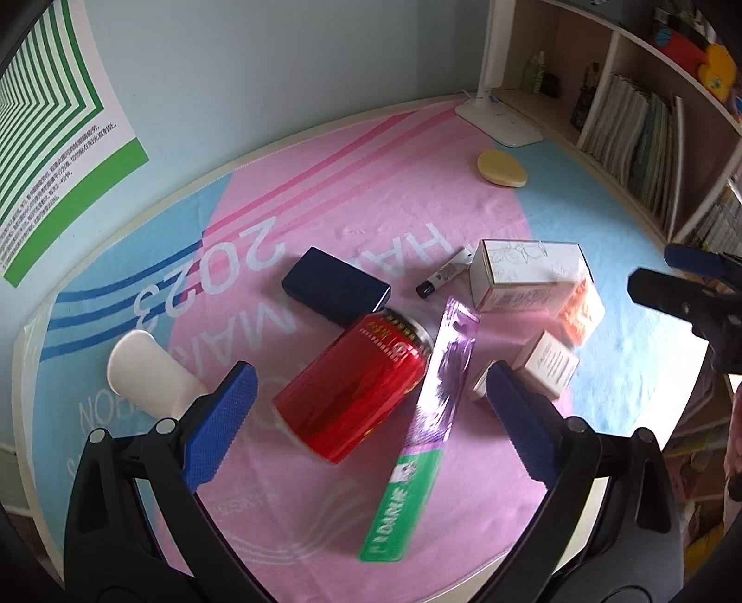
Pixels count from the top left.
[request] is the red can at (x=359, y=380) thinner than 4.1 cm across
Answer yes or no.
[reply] No.
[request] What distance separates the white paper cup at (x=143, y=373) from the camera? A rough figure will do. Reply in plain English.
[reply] Measured from the camera, the white paper cup at (x=143, y=373) is 18 cm away.
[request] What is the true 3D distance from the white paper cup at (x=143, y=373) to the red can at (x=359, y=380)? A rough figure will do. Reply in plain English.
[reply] The 3D distance between the white paper cup at (x=143, y=373) and the red can at (x=359, y=380) comes to 19 cm.
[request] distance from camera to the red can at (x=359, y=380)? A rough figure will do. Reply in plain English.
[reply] The camera sees the red can at (x=359, y=380) at a depth of 17 cm.
